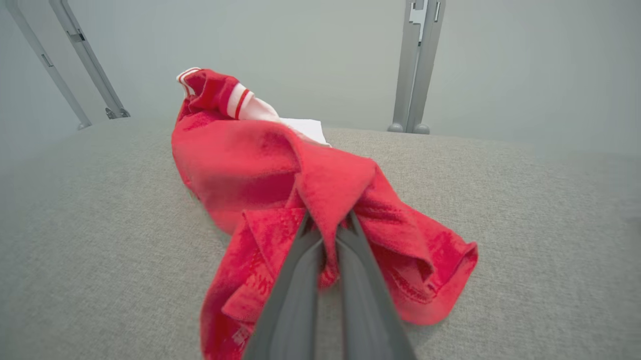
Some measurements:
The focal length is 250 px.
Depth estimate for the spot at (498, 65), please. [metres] around 0.510 m
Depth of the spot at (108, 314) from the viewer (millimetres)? around 169 mm
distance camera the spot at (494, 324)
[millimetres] around 148 mm
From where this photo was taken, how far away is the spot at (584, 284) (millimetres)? around 161 mm
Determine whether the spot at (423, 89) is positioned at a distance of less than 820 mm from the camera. yes
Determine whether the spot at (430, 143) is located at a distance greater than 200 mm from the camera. yes
